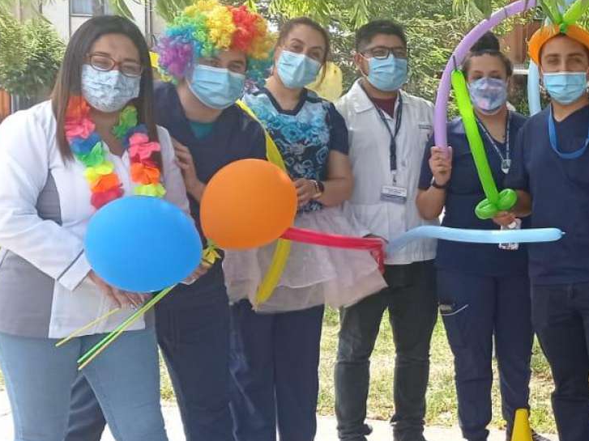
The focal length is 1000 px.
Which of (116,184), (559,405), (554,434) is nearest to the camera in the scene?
(116,184)

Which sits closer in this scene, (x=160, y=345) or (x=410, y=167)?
(x=160, y=345)

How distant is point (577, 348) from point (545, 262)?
38cm

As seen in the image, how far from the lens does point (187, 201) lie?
3.56 meters

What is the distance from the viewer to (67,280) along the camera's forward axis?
316 centimetres

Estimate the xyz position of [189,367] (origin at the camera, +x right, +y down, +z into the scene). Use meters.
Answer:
(-0.38, 0.54, 3.67)

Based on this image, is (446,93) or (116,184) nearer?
(116,184)

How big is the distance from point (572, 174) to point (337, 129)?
101 cm

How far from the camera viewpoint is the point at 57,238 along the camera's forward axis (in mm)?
3149

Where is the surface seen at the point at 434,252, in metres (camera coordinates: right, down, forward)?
(0.63, 0.14, 4.49)

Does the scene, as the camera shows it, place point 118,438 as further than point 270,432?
No

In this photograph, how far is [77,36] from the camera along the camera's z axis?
3.33 meters

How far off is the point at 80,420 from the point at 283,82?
155 centimetres

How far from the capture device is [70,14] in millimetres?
33964

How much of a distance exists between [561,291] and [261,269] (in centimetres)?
119

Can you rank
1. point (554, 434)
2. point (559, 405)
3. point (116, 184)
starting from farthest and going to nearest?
point (554, 434), point (559, 405), point (116, 184)

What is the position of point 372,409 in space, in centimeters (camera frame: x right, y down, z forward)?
(45, 110, 577)

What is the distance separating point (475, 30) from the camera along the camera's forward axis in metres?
4.35

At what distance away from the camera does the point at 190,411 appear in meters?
3.75

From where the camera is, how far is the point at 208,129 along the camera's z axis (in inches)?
149

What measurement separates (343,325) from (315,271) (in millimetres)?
573

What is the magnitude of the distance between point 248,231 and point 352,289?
32.8 inches

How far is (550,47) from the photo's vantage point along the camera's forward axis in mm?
3928
